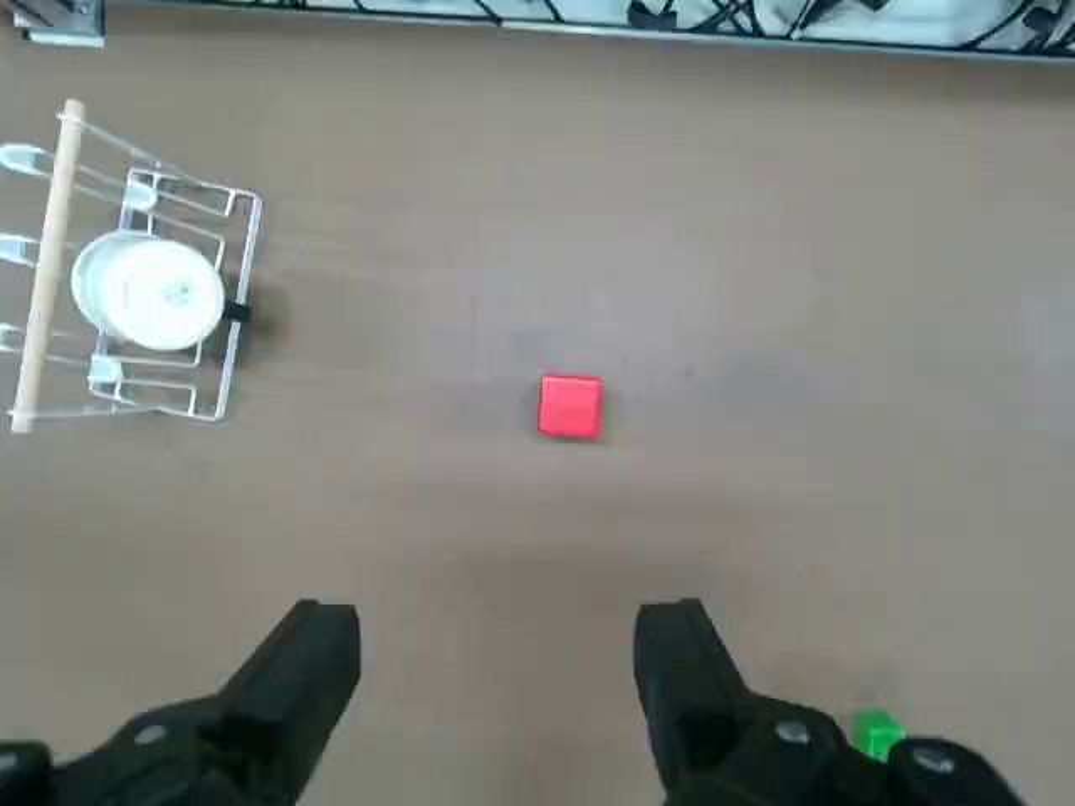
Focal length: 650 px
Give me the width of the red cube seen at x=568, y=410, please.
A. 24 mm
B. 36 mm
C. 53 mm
C
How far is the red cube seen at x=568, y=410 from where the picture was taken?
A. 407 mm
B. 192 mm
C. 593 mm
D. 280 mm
C
